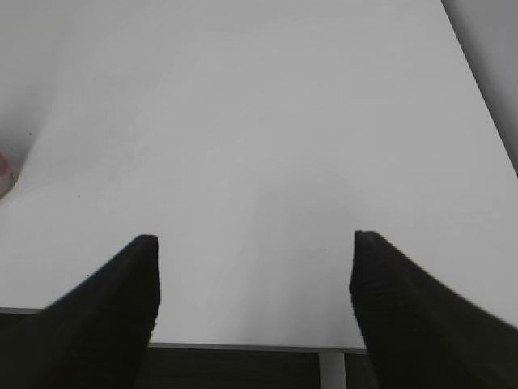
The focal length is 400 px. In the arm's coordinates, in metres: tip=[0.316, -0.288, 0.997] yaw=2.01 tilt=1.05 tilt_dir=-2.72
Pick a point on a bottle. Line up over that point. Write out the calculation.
Bottle: pixel (4, 172)
Where the gripper would land: (244, 387)
Offset right in the picture ≈ -0.249 m
Offset up in the picture ≈ 0.204 m
Picture right, in the arm's axes = (cos(yaw), sin(yaw)) = (cos(2.01), sin(2.01)) = (-0.425, 0.905)
Picture up, in the arm's axes = (-sin(yaw), cos(yaw)) = (-0.905, -0.425)
Move = offset right × picture right + offset up × picture up = -0.249 × (-0.425, 0.905) + 0.204 × (-0.905, -0.425) = (-0.079, -0.312) m
Goal = tip + move = (0.316, -0.288) + (-0.079, -0.312) = (0.237, -0.600) m
Distance to move = √((-0.079)² + (-0.312)²) = 0.322 m
Lined up before moving (within 0.02 m)? 0.322 ≥ 0.02, so no
